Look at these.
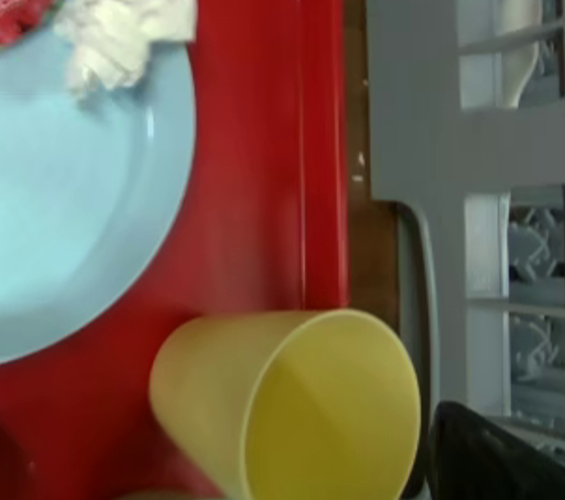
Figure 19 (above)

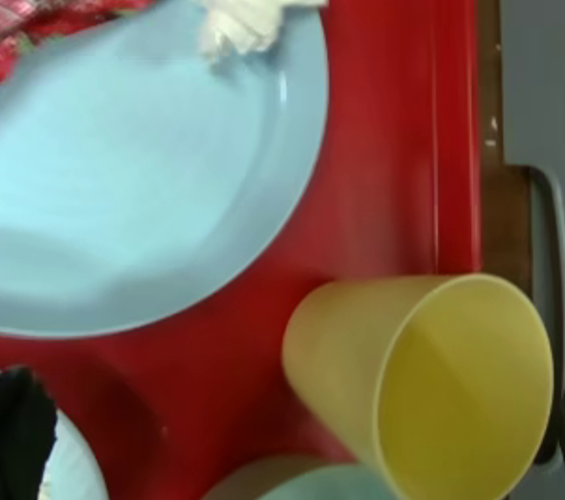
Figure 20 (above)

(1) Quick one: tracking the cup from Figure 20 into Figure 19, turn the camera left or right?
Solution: Left.
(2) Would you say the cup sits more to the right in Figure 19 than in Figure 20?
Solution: No.
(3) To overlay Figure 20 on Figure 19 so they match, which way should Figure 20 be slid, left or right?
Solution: Left.
